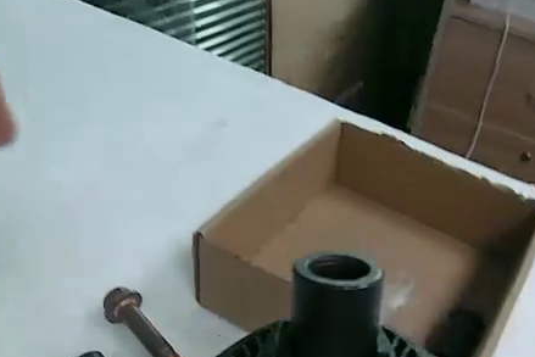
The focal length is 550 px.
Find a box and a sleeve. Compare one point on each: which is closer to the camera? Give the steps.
Box: pixel (245, 272), depth ≈ 27.3 cm
Sleeve: pixel (335, 330), depth ≈ 11.9 cm
Depths: 11.9 < 27.3
Closer: sleeve
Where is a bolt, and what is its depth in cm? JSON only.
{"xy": [149, 330], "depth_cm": 27.4}
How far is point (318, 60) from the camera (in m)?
1.239
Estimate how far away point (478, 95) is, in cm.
107.2
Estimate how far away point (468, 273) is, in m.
0.356
